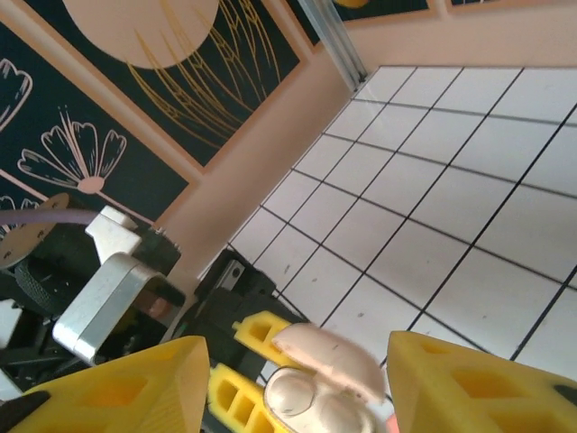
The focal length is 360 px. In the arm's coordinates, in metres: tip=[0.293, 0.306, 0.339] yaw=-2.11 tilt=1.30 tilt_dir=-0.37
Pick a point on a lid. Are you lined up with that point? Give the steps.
Lid: pixel (315, 347)
Where the gripper would land if lowered straight down: (372, 404)
Error right in the image ≈ -0.016 m
Error up in the image ≈ 0.022 m
Image right, in the arm's axes = (cos(yaw), sin(yaw)) = (cos(-2.11), sin(-2.11)) = (-0.513, -0.858)
Image up, in the arm's axes = (-sin(yaw), cos(yaw)) = (0.858, -0.513)
Move = error right * image right + error up * image up = -0.016 * (-0.513, -0.858) + 0.022 * (0.858, -0.513) = (0.027, 0.002) m
Goal = tip + move = (0.293, 0.306) + (0.027, 0.002) = (0.320, 0.308) m
Distance to move = sqrt(0.027^2 + 0.002^2) = 0.027 m
Lined up (within 0.02 m)? 0.027 >= 0.02, so no
